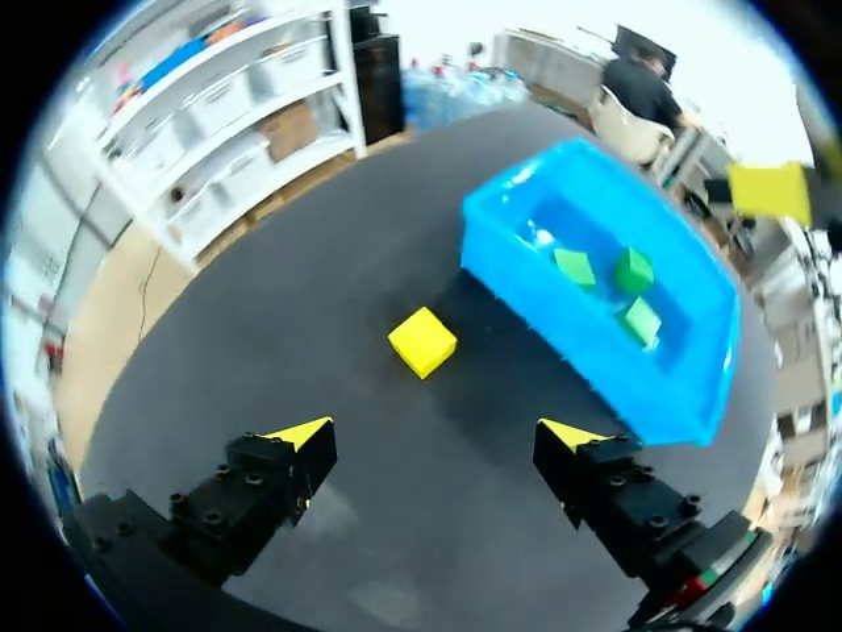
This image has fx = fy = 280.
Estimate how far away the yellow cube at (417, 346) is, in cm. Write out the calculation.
Real span ≈ 3.2 cm
Edge pixels: (404, 360), (441, 323)
Apparent span = √((441 - 404)² + (360 - 323)²) = 52 px
Distance = focal length × real span / apparent span = 280 × 3.2 / 52 = 17.2 cm
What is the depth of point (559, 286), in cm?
14.1
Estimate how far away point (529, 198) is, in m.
0.20
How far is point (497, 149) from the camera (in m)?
0.29
